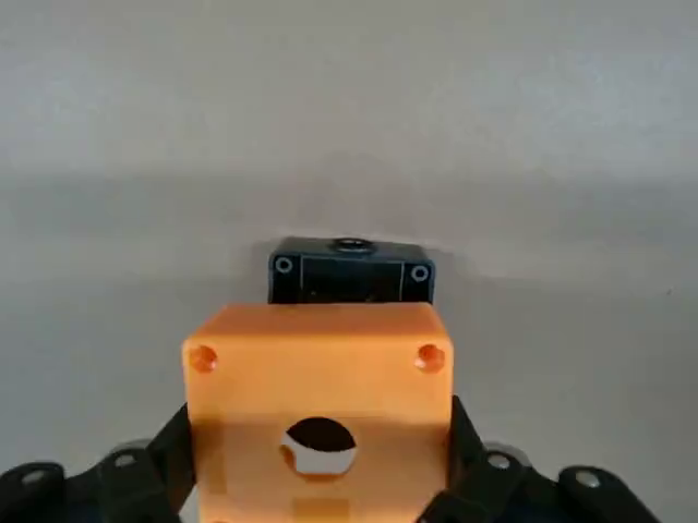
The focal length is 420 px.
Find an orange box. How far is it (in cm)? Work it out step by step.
Position in the image: (321, 402)
Edges: (189, 412), (449, 412)
Size in pixels = 449 − 189 = 260 px
Physical size ≈ 7.5 cm
Distance = focal length × physical size / size in pixels = 420 × 7.5 / 260 = 12.1 cm
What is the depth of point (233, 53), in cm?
18.4
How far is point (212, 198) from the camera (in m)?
0.200
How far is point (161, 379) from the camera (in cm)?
22.5
